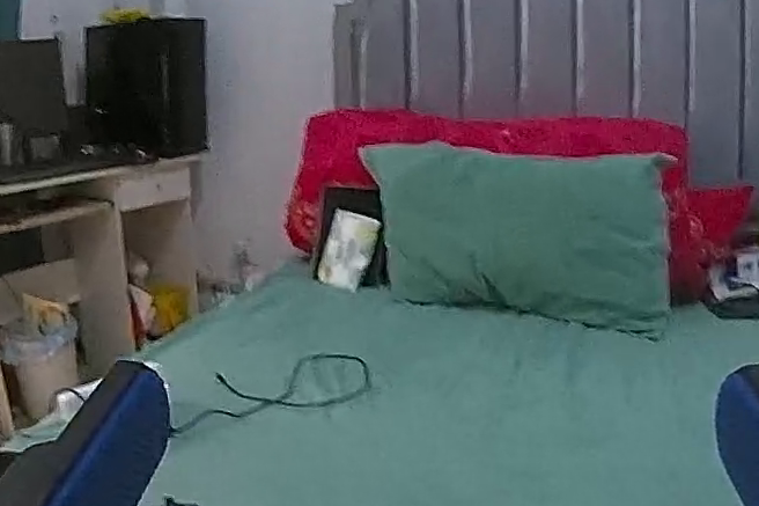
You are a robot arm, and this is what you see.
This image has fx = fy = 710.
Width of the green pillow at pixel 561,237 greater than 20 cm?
Yes
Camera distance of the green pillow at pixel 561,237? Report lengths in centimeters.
144.2 cm
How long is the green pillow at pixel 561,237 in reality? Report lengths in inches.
24.4 in
